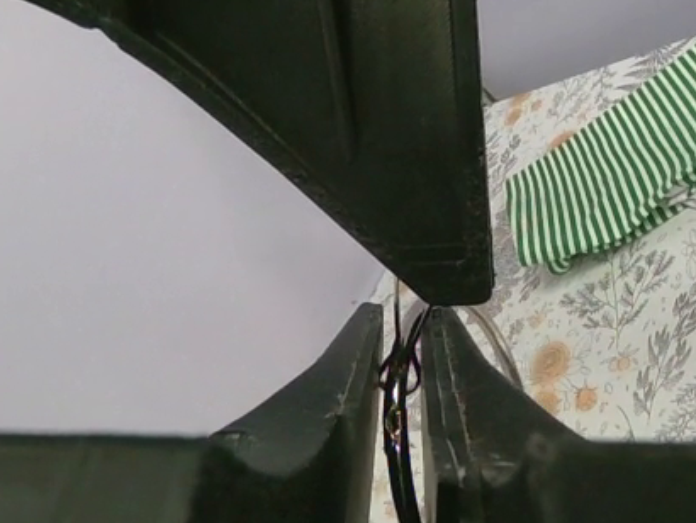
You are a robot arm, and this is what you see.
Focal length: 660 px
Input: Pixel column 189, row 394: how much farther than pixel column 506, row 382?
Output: 26.3 inches
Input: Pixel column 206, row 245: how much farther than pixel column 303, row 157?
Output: 26.0 inches
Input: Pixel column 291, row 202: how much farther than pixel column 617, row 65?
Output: 4.5 inches
